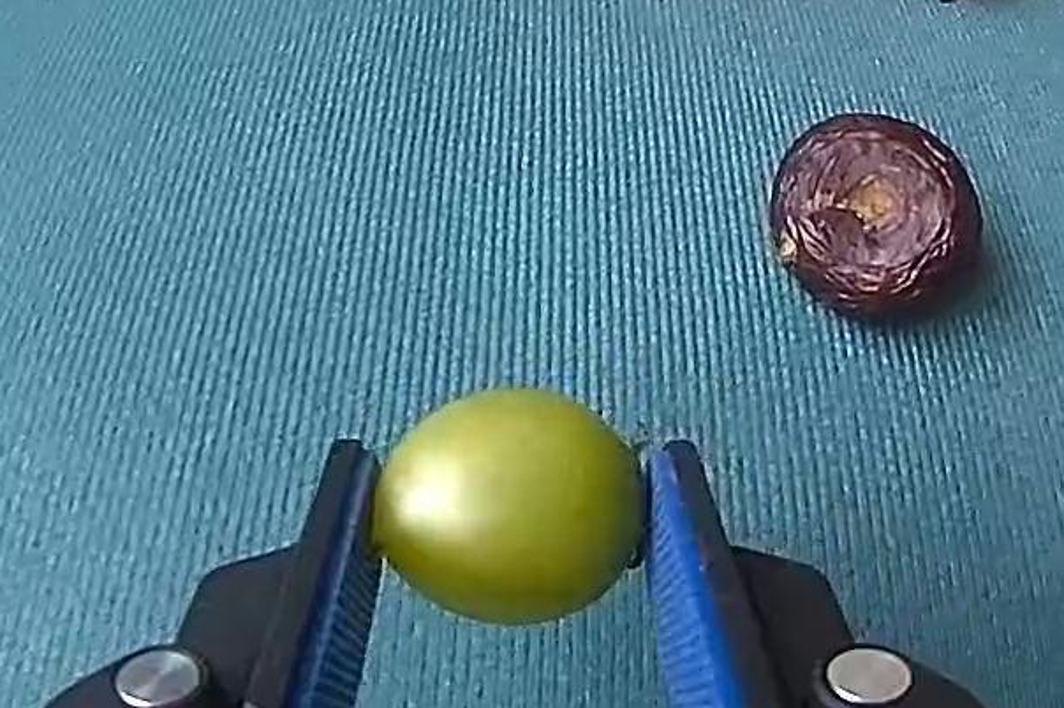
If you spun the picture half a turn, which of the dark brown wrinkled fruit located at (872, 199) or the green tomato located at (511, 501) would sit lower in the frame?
the dark brown wrinkled fruit
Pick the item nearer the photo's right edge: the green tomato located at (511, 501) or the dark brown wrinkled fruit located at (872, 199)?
the dark brown wrinkled fruit
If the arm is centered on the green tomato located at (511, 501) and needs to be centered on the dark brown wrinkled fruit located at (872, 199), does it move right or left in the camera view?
right
